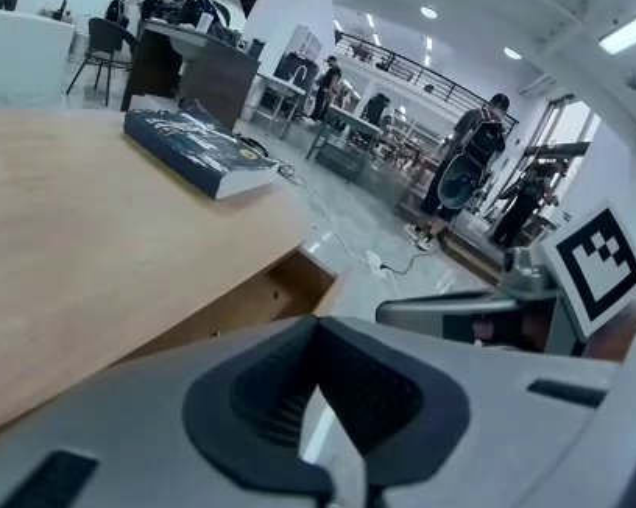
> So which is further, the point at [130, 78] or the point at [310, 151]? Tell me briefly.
the point at [310, 151]
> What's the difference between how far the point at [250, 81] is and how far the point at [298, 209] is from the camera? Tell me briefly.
Estimated 0.80 meters.
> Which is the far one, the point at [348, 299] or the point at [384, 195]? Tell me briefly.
It would be the point at [384, 195].
